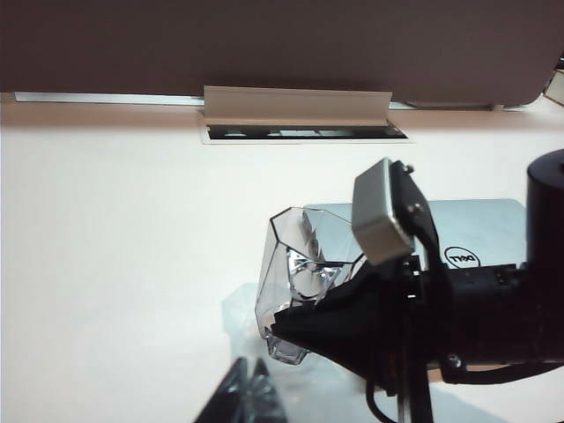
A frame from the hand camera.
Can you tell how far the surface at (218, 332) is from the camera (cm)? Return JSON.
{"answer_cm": 36.0}
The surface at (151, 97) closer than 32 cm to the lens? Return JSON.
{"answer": false}
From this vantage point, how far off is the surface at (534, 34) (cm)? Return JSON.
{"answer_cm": 81.3}
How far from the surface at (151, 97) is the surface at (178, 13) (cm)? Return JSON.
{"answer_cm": 16.0}
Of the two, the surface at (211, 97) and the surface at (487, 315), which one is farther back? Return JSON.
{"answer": "surface at (211, 97)"}
